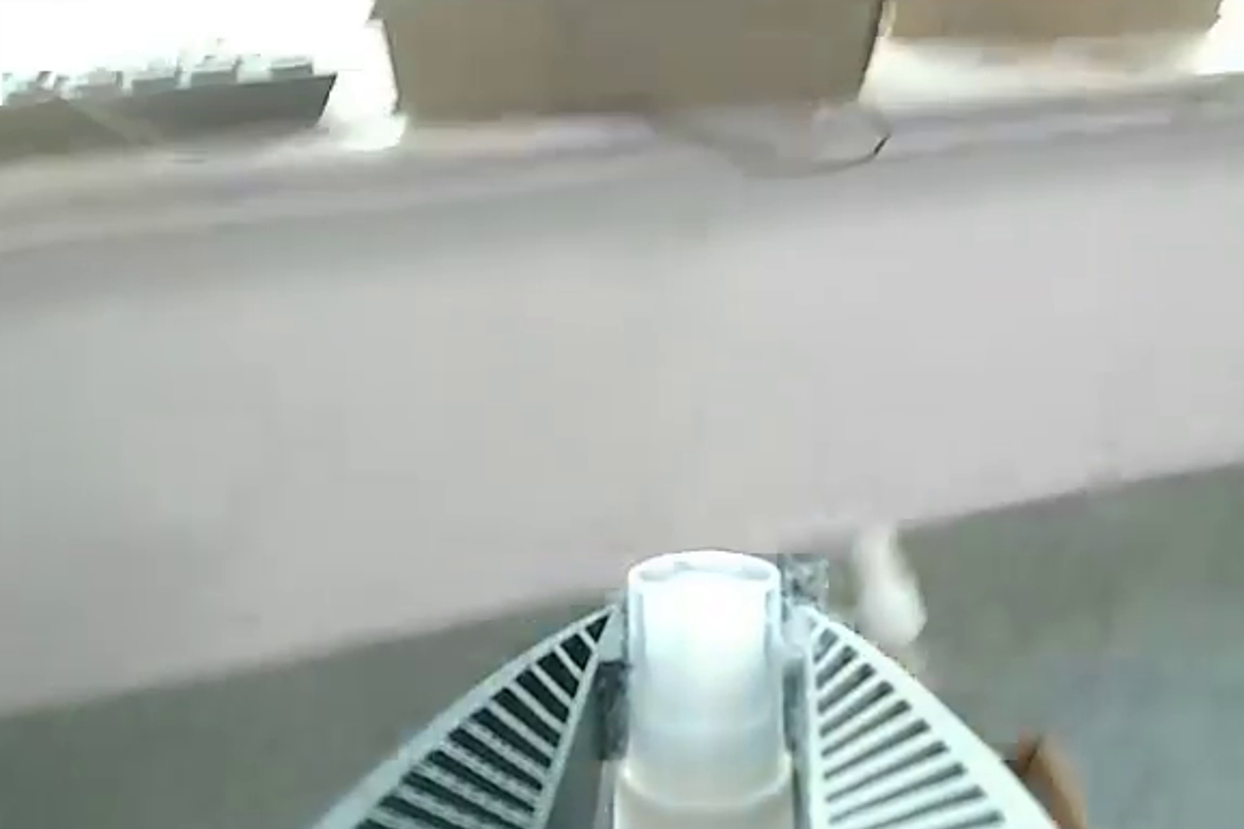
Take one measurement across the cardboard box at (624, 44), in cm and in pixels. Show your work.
Real span ≈ 17.9 cm
Opposite edges: (388, 44), (872, 44)
Span in the image = 872 − 388 = 484 px
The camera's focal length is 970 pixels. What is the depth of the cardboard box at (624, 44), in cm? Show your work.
Depth = focal length × real span / span in the image = 970 × 17.9 / 484 = 35.9 cm
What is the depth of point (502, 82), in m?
0.367
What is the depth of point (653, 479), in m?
0.534
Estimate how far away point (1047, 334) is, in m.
0.557
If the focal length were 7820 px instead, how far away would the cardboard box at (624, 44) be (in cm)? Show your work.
Depth = focal length × real span / span in the image = 7820 × 17.9 / 484 = 289.2 cm
